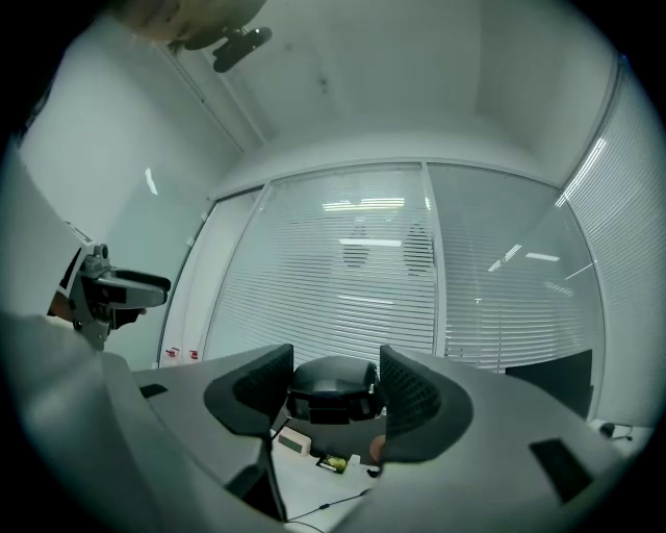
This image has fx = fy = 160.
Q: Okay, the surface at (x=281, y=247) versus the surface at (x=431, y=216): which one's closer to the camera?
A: the surface at (x=431, y=216)
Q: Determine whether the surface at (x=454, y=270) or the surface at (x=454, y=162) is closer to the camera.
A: the surface at (x=454, y=270)
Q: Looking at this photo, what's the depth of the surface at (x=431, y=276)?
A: 25.3 inches
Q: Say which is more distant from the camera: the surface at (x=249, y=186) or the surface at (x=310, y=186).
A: the surface at (x=249, y=186)
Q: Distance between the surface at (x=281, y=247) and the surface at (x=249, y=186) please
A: 39.2 inches
